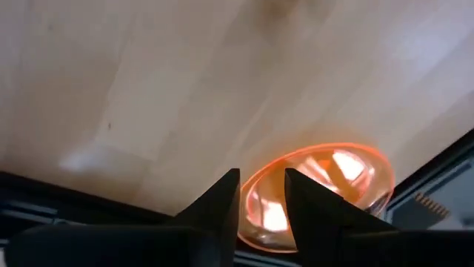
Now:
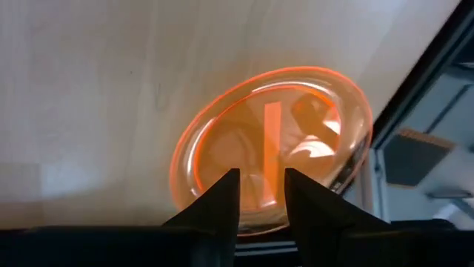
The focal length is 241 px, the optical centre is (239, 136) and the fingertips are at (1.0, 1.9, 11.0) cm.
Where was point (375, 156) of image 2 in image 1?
[385, 215]
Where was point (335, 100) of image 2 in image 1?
[368, 167]
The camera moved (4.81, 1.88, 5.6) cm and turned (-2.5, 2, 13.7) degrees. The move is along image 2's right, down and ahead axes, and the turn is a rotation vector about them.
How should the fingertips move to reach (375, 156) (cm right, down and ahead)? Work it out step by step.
Same point in image 1: (385, 215)
Lens distortion: small, but there's too little parallax to triangulate reliably
Depth ≈ 23.7 cm
Right of the camera ≈ 13.5 cm
Down from the camera ≈ 2.1 cm
From the fingertips = (right, down, depth) − fingertips = (13.5, 2.1, 23.7) − (1.0, 1.9, 11.0) = (12.5, 0.2, 12.7) cm
Between the fingers? no
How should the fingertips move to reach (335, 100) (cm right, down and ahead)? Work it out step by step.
Same point in image 1: (368, 167)
Lens distortion: small
With the camera's turn undone = (368, 167) rotated by (2.5, -2, -13.7) degrees = (360, 126)
Disparity in y = 126 − 100 = 26 px
Pixels from centre = 126 − 136 = -10 px
Depth = (focal length × move down − pixels from centre × move ahead) ÷ disparity = (241 × 1.88 − (-10) × 5.6) ÷ 26 = (453.08 − (-56)) ÷ 26 = 509.08 ÷ 26 = 19.6 cm
Right of the camera = (x − centre x) × depth ÷ focal length = (335 − 239) × 19.6 ÷ 241 = 7.8 cm
Down from the camera = (y − centre y) × depth ÷ focal length = (100 − 136) × 19.6 ÷ 241 = -2.9 cm
From the fingertips = (right, down, depth) − fingertips = (7.8, -2.9, 19.6) − (1.0, 1.9, 11.0) = (6.8, -4.8, 8.6) cm
Between the fingers? no
